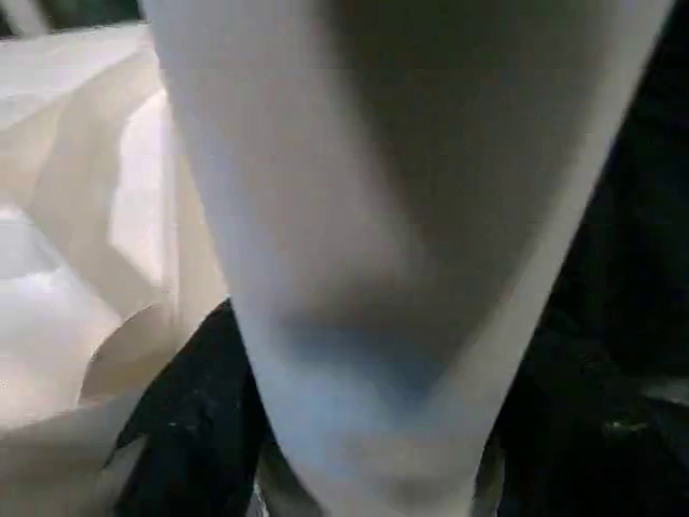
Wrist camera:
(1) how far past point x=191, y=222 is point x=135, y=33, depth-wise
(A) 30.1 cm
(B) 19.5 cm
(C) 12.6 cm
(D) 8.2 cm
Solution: B
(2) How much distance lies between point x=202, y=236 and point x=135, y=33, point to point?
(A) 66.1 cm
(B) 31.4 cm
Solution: B
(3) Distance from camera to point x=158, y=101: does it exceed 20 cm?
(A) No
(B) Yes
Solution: B
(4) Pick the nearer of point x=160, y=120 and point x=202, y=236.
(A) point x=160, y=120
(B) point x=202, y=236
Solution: B
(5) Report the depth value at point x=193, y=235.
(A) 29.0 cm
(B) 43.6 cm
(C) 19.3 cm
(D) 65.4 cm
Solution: C
